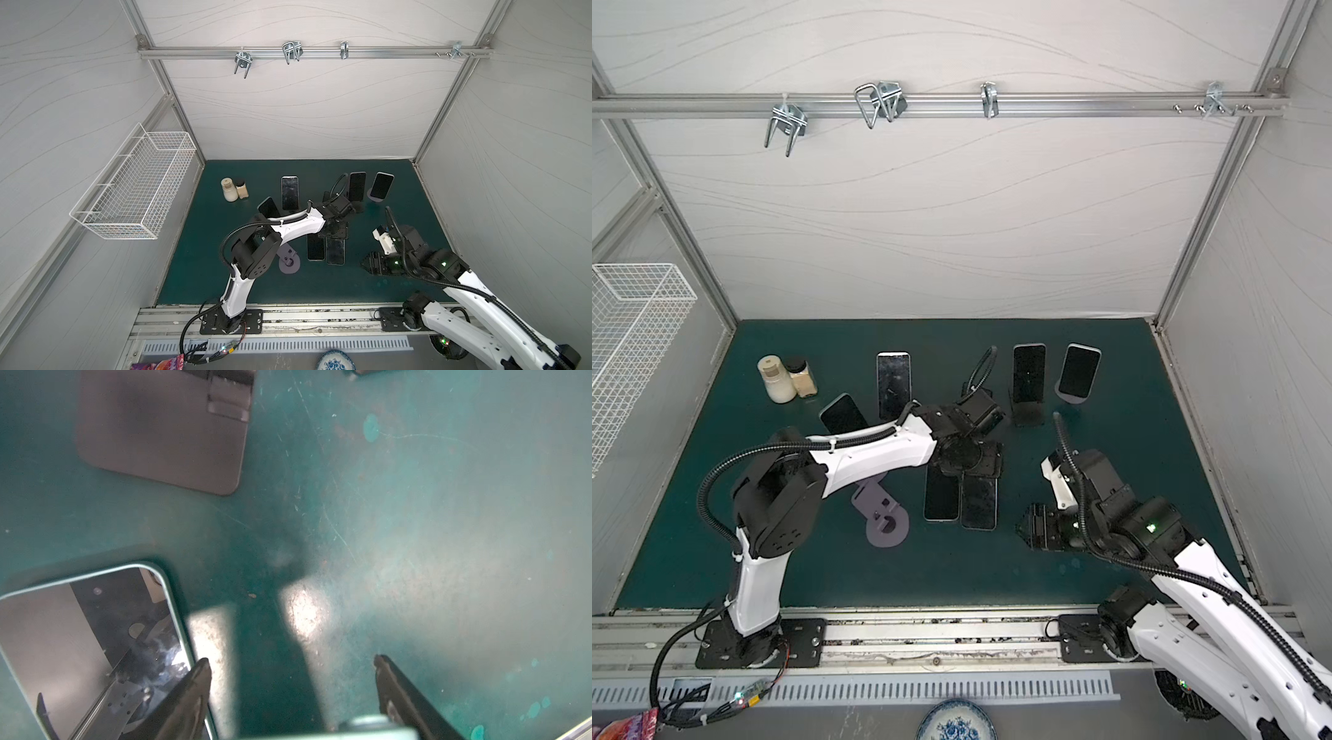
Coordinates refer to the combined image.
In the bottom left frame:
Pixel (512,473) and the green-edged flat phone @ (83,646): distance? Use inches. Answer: Around 12.1 in.
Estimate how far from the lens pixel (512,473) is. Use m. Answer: I'd estimate 0.177 m.
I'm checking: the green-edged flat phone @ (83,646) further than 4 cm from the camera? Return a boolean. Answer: true
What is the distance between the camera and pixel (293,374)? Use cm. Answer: Approximately 11.8 cm.
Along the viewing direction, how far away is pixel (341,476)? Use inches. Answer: 5.4 in, roughly.
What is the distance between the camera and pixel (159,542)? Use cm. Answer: I'd say 11.3 cm.
